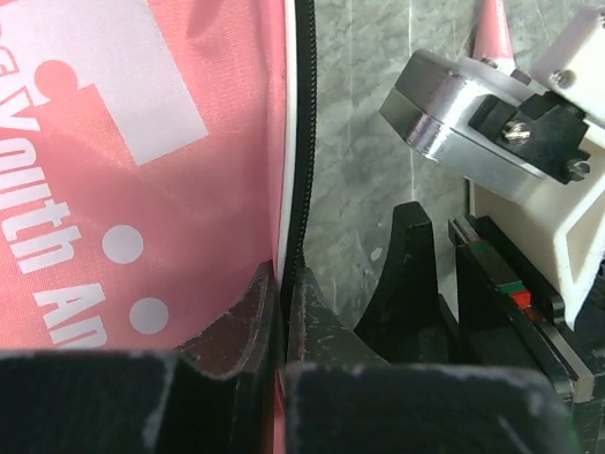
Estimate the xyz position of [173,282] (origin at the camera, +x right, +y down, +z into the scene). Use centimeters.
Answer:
(-5.1, 2.2, 17.7)

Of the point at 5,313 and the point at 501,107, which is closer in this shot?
the point at 501,107

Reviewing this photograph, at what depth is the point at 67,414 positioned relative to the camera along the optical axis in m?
0.032

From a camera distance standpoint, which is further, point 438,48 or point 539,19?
point 539,19

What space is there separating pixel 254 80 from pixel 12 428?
0.524ft

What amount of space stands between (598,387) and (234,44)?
161 millimetres

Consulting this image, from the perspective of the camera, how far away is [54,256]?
6.41 inches

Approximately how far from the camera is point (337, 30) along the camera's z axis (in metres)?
0.217

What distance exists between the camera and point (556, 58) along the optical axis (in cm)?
9.9

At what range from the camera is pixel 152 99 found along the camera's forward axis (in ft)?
0.558

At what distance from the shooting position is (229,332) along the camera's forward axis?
0.296 feet

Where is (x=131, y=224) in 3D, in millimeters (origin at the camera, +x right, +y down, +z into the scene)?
(-65, -1, 171)

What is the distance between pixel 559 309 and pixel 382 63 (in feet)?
0.519

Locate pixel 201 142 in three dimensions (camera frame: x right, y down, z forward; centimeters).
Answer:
(-3.9, -3.3, 17.6)

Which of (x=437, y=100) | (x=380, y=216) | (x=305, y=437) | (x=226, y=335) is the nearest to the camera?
(x=305, y=437)

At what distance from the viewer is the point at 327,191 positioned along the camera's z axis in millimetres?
219

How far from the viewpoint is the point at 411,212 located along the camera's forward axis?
17.1 cm

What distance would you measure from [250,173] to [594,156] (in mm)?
115

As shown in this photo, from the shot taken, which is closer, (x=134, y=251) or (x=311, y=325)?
(x=311, y=325)

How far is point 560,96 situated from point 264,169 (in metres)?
0.106

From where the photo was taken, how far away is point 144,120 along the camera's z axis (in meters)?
0.170

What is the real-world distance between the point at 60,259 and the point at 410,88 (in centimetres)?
13.4

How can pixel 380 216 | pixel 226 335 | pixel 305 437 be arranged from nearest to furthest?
1. pixel 305 437
2. pixel 226 335
3. pixel 380 216
